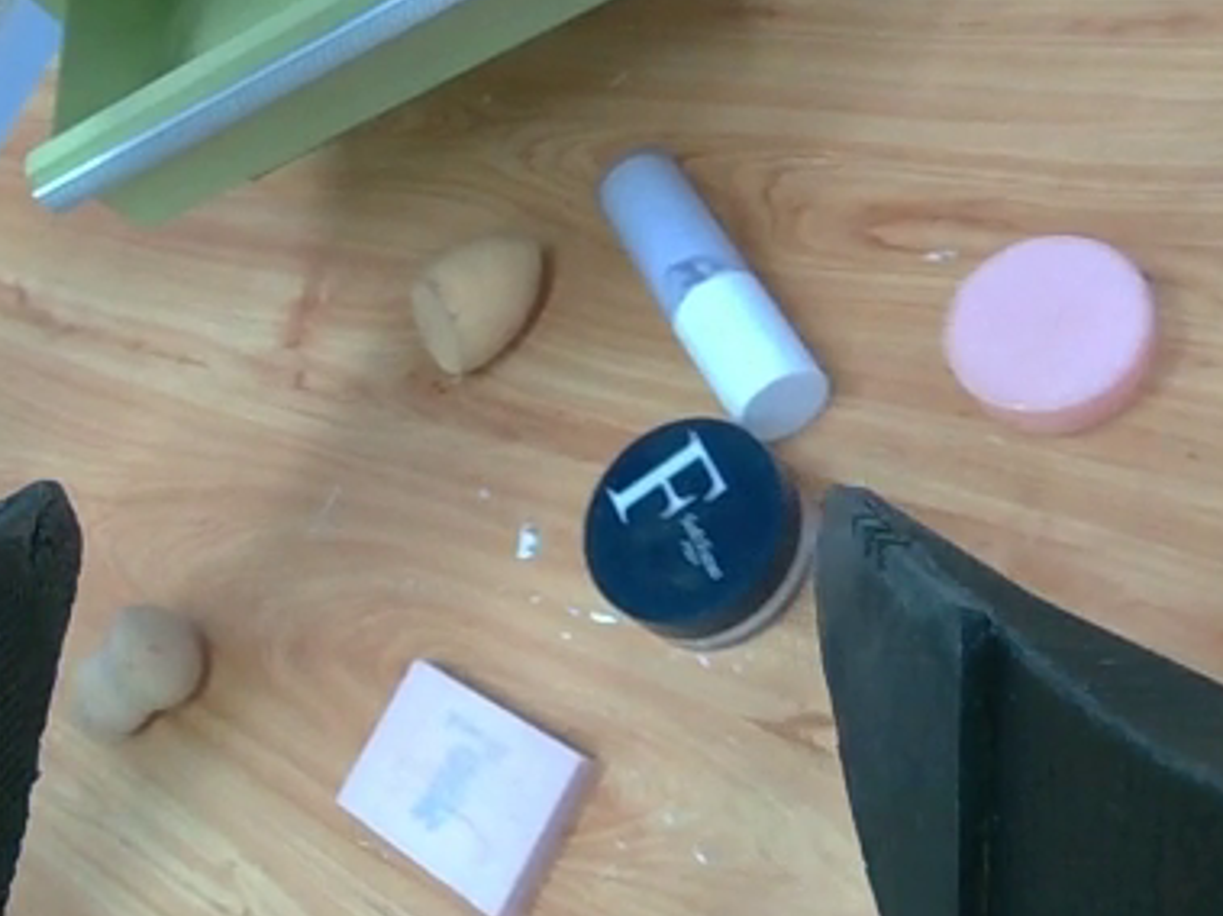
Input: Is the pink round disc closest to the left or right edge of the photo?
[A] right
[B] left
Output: A
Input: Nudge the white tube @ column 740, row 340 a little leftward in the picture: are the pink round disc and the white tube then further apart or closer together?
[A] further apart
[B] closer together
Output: A
